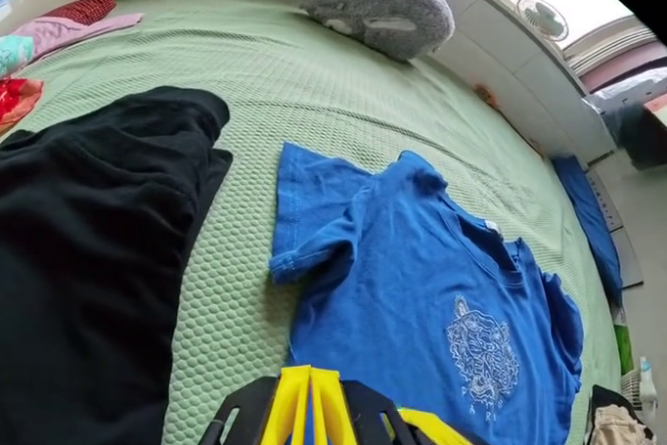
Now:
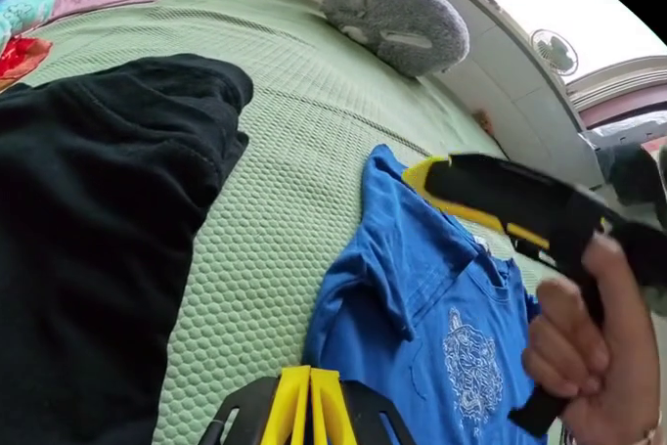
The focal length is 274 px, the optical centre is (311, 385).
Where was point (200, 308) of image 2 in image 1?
[201, 310]
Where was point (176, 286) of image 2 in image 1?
[171, 296]
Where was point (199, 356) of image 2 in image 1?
[203, 350]
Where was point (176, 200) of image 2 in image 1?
[162, 229]
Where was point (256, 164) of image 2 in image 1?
[243, 176]
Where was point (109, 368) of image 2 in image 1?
[125, 364]
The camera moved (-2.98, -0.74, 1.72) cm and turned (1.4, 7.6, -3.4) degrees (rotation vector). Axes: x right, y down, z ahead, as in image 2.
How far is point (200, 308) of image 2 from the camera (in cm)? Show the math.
In image 1: (201, 310)
Lens distortion: too large to triangulate
Estimated depth: about 14.5 cm
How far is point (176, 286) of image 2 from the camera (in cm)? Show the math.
In image 1: (171, 296)
Lens distortion: too large to triangulate
Estimated depth: about 9.7 cm
